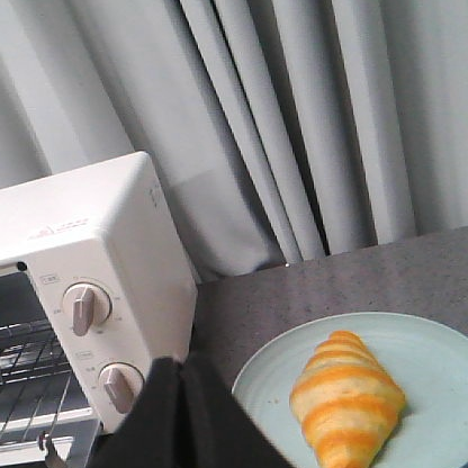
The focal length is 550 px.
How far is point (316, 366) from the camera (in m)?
0.43
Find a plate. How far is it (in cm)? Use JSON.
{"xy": [450, 383], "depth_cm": 42.6}
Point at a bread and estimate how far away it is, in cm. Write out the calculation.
Location: (348, 404)
Opposite edges: (307, 364), (378, 452)
Apparent span = √((378 − 307)² + (452 − 364)²) = 113 px
True span ≈ 8.2 cm
Distance = focal length × true span ÷ apparent span = 550 × 8.2 ÷ 113 = 39.9 cm
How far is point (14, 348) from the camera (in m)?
0.64
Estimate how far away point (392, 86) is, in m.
0.61
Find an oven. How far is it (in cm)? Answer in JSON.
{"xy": [136, 248], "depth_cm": 44.3}
